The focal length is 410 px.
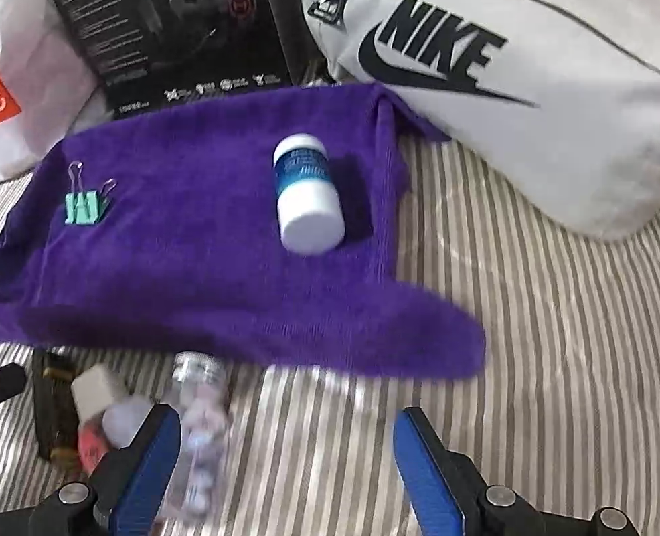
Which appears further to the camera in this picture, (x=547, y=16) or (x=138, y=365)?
(x=138, y=365)

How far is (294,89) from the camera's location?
304 mm

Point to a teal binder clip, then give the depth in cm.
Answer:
(87, 207), 29.7 cm

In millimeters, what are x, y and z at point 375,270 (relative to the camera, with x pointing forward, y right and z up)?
(191, 21, -1)

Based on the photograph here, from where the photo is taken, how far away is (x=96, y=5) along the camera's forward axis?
0.950 feet

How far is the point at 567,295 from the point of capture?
0.207 m

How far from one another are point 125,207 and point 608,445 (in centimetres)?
36.4

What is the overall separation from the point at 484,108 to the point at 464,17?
56 mm

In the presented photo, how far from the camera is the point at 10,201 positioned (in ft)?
1.239

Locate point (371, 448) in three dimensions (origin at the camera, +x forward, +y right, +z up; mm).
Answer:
(176, 21, -82)

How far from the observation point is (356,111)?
293 mm

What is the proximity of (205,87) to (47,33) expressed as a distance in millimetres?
184

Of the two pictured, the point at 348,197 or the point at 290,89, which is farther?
the point at 290,89

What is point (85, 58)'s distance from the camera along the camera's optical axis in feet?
1.116

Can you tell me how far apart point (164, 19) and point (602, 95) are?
35.4 centimetres

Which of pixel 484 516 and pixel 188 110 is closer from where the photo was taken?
pixel 484 516

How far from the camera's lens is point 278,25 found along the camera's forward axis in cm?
32.1

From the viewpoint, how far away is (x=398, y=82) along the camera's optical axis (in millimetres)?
265

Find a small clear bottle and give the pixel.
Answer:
(203, 441)
